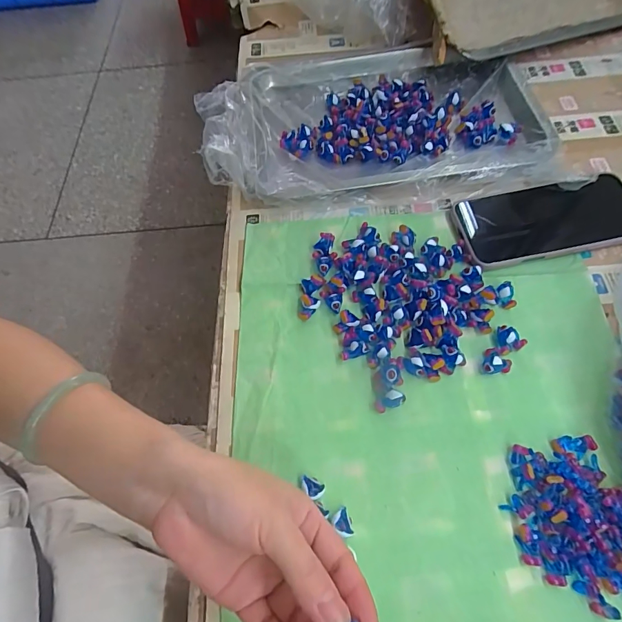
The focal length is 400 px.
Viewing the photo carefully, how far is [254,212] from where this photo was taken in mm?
402

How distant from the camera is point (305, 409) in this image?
304 millimetres

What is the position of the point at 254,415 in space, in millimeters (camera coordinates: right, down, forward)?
(-43, 80, 306)

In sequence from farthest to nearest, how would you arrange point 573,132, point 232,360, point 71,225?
1. point 71,225
2. point 573,132
3. point 232,360

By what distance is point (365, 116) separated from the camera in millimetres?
431

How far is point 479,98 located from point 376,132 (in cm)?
13.7

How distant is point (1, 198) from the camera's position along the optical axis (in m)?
1.60

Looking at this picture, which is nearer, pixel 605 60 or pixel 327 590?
pixel 327 590

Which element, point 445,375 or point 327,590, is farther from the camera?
point 445,375

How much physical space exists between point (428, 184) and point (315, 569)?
32.8 cm

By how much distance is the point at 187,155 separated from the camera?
1.54 m

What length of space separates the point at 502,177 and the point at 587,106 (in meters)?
0.18

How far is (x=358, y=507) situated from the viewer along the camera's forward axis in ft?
0.90

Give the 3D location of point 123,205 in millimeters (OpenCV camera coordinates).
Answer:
(-693, -390, 1477)

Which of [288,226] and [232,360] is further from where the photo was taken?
[288,226]

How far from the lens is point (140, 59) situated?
2.06 meters

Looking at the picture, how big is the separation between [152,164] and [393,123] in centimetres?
142.9

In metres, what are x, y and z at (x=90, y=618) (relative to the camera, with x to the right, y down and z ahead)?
(-0.148, 0.206, 0.269)

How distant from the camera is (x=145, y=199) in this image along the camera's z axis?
1.49m

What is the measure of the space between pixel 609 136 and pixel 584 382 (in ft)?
0.95

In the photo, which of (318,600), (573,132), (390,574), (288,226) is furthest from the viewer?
(573,132)

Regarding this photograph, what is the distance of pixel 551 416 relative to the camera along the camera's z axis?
0.966 ft

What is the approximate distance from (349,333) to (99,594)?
0.26m
